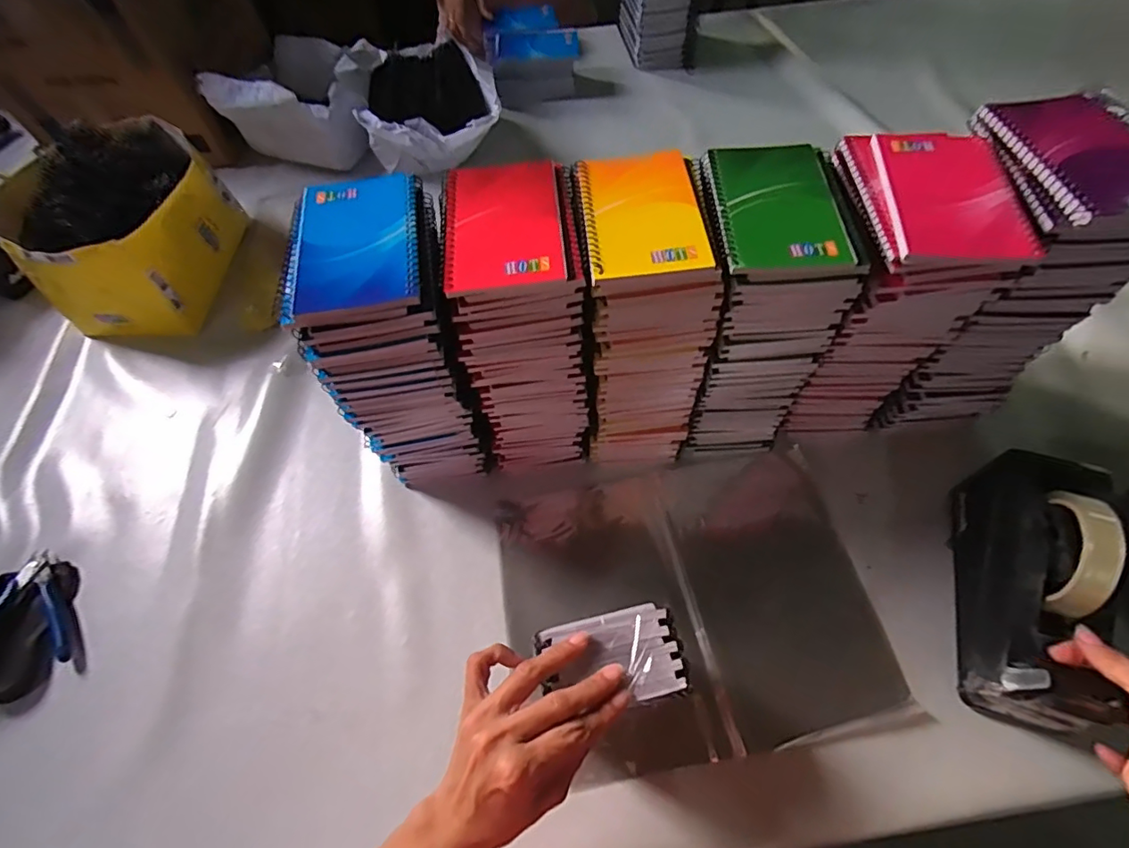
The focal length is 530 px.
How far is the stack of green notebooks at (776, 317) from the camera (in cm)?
48.3
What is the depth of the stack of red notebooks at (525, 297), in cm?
48.3
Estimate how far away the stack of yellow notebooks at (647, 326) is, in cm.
48.0
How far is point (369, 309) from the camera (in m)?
0.430
